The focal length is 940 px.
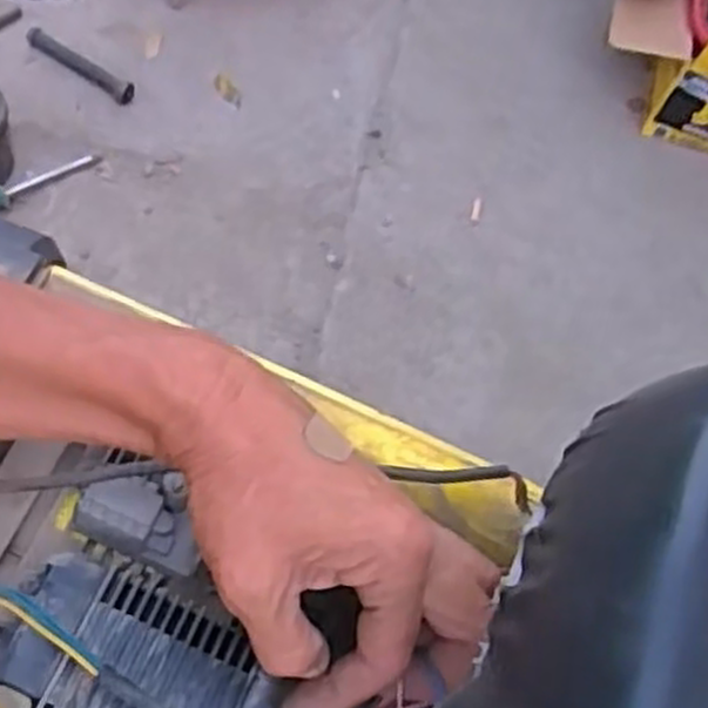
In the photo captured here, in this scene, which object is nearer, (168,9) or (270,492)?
(270,492)

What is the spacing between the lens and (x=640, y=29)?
4.319 ft

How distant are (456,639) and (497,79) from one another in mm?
1158

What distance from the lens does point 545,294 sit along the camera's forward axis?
1228mm

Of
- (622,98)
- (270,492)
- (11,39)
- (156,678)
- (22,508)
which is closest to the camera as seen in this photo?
(270,492)

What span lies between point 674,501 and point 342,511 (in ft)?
0.35

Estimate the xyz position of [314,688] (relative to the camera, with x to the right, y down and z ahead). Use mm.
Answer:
(-15, 130, 353)

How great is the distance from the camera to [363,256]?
120.7 cm

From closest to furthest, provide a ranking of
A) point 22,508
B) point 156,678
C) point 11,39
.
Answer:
point 156,678
point 22,508
point 11,39

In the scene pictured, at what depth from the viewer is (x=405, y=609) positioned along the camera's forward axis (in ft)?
1.10

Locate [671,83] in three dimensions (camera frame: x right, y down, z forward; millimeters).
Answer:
(390, -334, 1367)

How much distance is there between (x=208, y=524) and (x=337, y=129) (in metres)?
1.06

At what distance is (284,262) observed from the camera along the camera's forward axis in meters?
1.19

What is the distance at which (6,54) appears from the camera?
1257 millimetres

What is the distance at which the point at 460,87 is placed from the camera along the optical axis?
1.38m

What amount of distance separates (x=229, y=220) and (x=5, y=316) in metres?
0.89

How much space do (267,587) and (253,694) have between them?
0.08m

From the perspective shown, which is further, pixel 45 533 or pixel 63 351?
pixel 45 533

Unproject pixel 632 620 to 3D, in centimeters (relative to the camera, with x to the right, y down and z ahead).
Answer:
(7.1, 7.0, 25.3)

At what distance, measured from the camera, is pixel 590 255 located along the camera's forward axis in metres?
1.28

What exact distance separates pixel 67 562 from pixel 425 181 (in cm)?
97.3

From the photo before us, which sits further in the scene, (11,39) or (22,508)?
(11,39)

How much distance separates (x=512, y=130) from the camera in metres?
1.38
